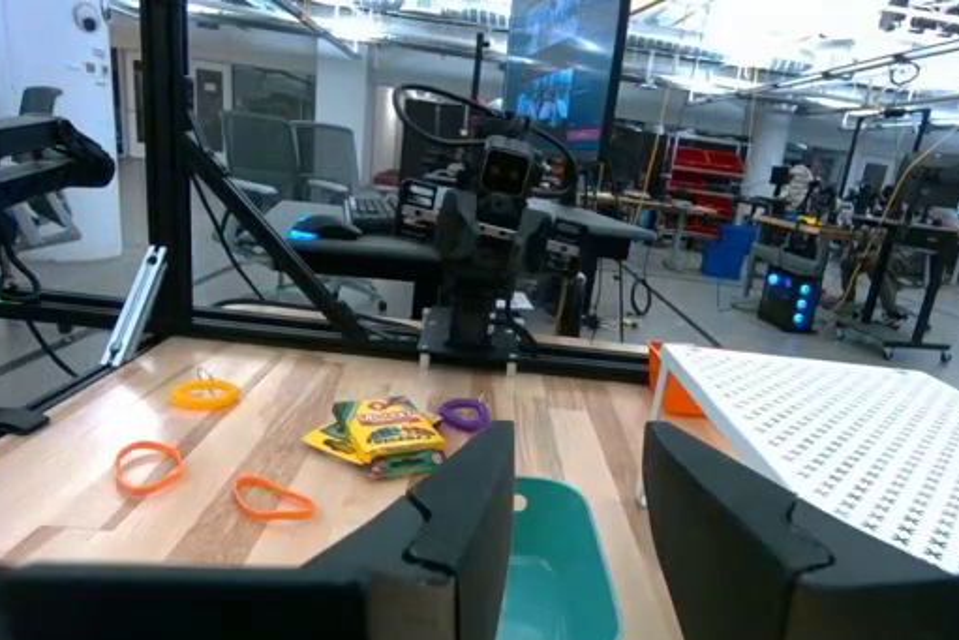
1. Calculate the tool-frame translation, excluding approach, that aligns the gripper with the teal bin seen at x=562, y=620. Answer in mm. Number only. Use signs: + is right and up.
[12, -220]
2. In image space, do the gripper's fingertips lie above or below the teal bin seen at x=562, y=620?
above
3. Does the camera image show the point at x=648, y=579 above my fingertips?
no
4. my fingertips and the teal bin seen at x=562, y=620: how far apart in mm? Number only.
285
